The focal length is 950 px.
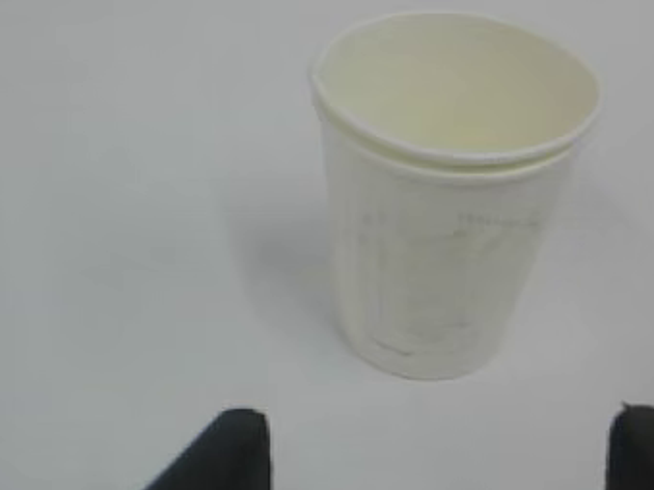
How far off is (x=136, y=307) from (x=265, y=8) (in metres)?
0.197

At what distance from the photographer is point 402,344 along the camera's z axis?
0.879ft

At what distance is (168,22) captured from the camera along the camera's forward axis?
42.9cm

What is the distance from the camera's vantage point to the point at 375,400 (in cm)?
27.2

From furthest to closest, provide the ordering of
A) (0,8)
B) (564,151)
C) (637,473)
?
(0,8) > (564,151) > (637,473)

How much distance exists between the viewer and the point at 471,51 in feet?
0.850

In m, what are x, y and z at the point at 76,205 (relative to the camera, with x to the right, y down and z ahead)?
(-0.084, -0.013, 0.331)

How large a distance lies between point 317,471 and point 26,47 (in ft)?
0.790

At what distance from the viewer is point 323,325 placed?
11.54 inches

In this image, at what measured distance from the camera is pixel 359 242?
0.813ft

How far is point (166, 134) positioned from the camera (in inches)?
14.38

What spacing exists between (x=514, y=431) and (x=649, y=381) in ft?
0.158

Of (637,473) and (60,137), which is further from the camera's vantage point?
(60,137)

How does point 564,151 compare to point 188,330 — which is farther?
point 188,330

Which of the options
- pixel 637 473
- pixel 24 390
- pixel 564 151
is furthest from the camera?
pixel 24 390

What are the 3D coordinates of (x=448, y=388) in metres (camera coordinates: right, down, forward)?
(0.035, 0.042, 0.275)

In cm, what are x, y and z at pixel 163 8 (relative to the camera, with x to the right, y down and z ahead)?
(-7.3, -10.7, 43.8)

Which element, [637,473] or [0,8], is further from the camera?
[0,8]

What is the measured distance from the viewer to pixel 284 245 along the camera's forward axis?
0.320m

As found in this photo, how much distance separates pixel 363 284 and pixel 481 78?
0.216ft

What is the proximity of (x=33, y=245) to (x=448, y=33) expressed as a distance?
150mm

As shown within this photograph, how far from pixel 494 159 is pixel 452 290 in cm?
4.6

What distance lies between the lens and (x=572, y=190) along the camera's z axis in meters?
0.348
